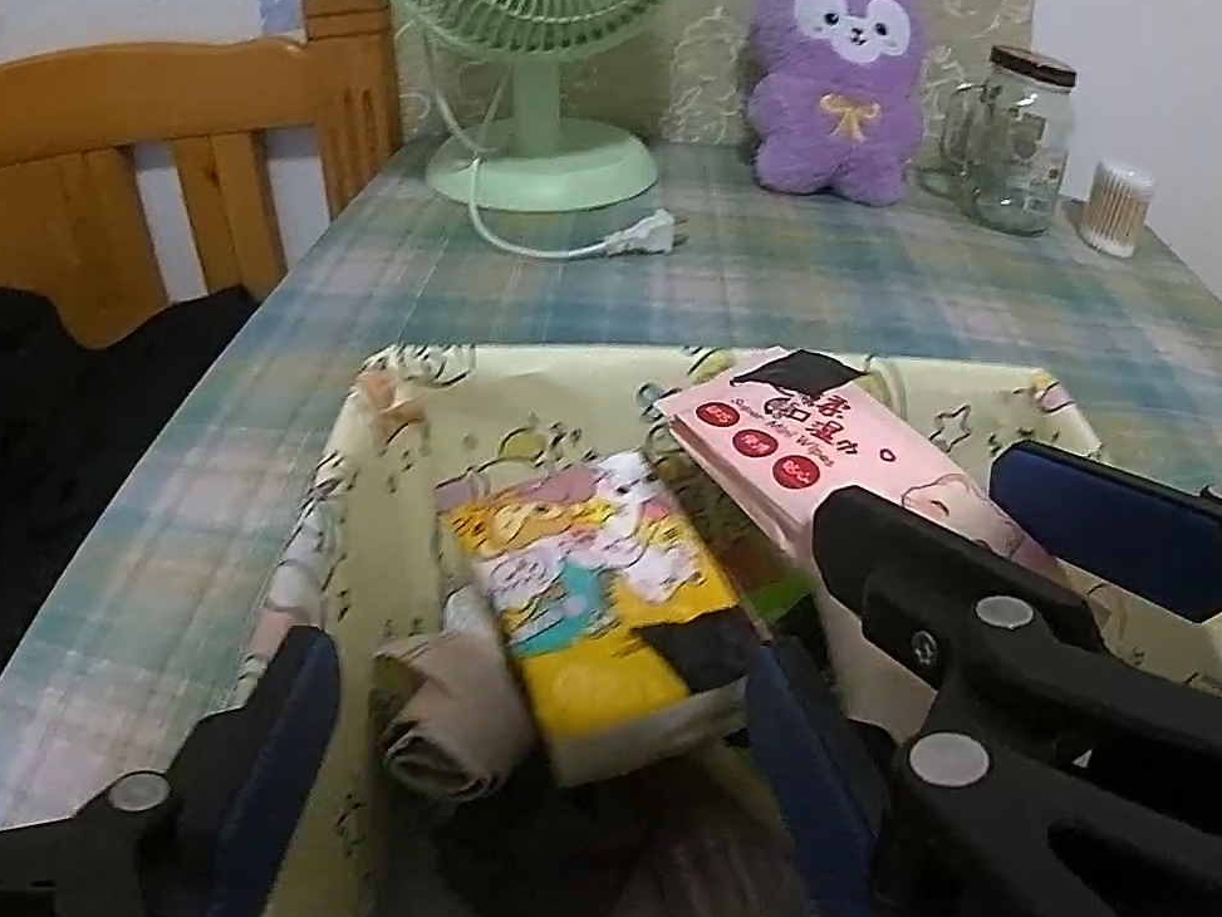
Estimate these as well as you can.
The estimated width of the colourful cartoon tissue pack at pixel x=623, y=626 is 0.046 meters.
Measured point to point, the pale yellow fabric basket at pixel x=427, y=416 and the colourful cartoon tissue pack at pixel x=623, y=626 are 0.081 meters apart.
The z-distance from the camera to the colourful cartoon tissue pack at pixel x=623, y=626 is 0.151 meters.
